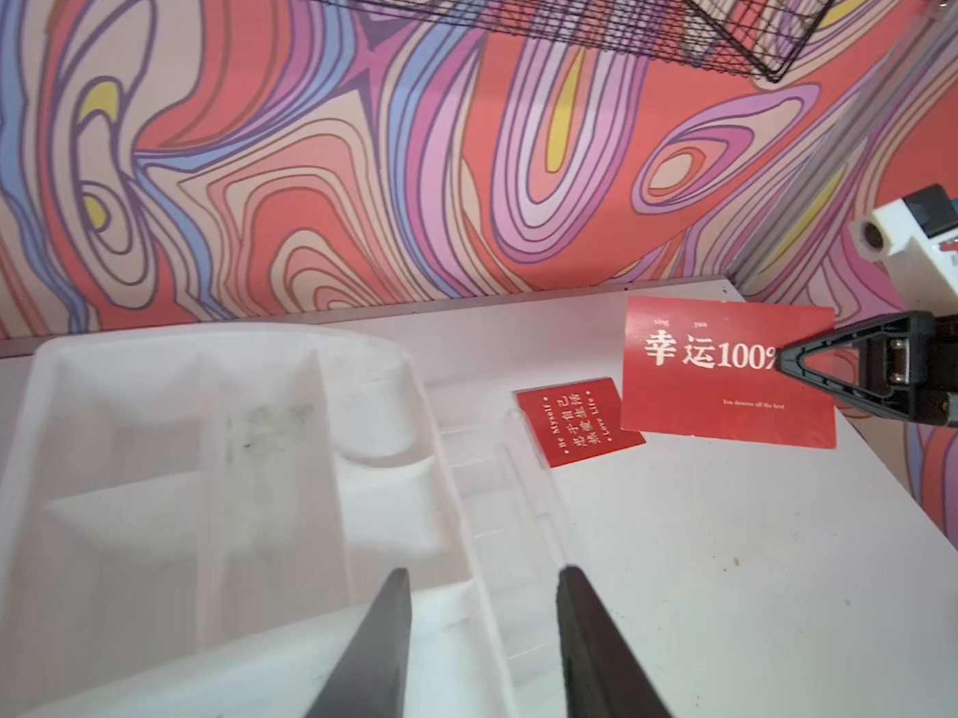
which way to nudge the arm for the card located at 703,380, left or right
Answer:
right
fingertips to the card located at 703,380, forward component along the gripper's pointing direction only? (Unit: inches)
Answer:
8.9 in
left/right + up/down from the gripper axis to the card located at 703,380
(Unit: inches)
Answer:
right by 6.3 in / down by 3.7 in
